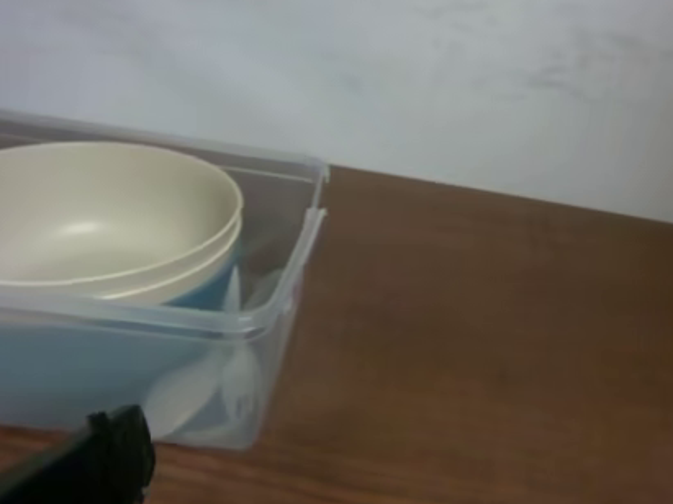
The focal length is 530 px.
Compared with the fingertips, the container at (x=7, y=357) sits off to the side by 178 millimeters to the left.
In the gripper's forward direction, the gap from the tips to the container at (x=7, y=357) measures 117 millimeters.
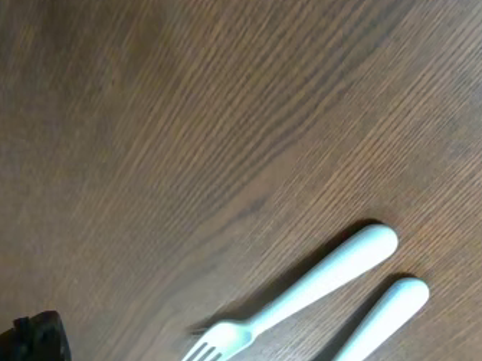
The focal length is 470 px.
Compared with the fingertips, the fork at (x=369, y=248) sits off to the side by 40 millimeters to the right.
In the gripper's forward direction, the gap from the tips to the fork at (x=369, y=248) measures 134 millimeters.
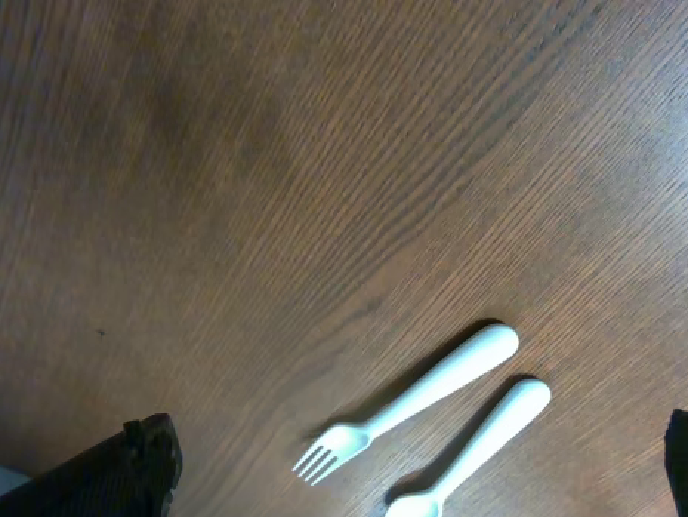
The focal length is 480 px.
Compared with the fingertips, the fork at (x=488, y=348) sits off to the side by 39 millimeters to the right.
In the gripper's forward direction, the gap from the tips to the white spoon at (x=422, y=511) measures 142 millimeters.
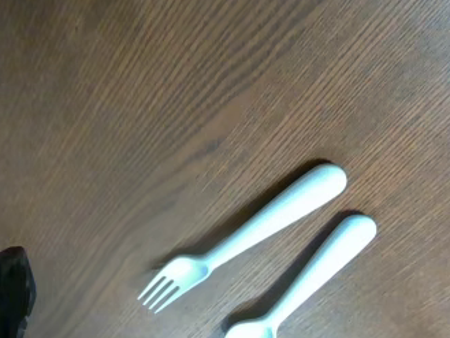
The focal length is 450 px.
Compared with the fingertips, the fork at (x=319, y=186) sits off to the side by 40 millimeters to the right.
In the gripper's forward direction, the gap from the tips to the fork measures 135 millimeters.
